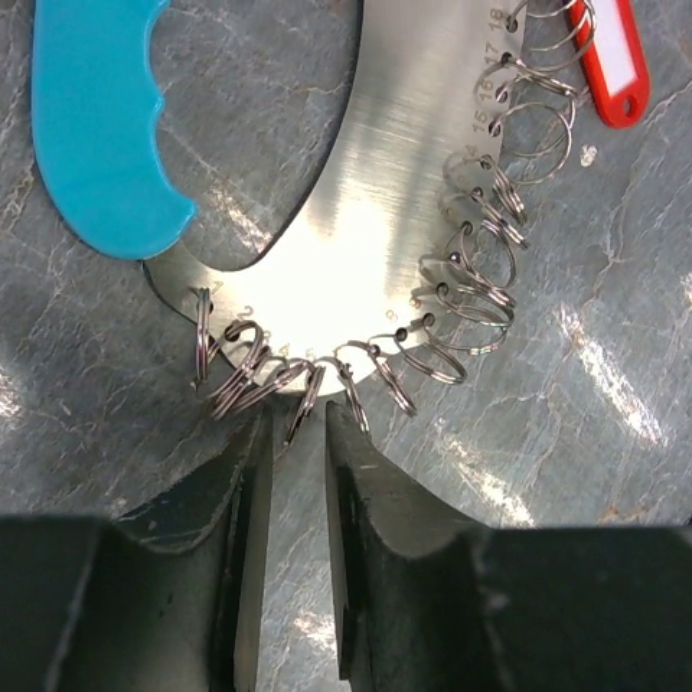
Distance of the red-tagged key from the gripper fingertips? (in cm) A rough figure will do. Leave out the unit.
14
